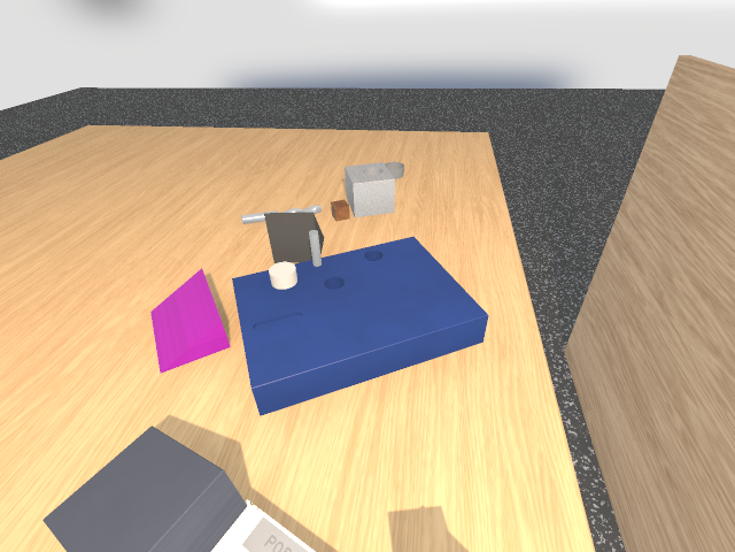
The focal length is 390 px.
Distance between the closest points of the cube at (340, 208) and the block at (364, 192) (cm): 0.7
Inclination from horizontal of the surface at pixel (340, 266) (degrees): 0
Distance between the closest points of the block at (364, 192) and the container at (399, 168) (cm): 5.8
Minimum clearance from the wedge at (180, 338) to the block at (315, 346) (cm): 1.5
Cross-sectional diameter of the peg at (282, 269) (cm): 2.6
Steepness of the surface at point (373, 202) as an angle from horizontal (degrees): 90
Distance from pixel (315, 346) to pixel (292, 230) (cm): 17.9
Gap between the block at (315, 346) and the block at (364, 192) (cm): 12.7
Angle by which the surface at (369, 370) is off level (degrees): 90
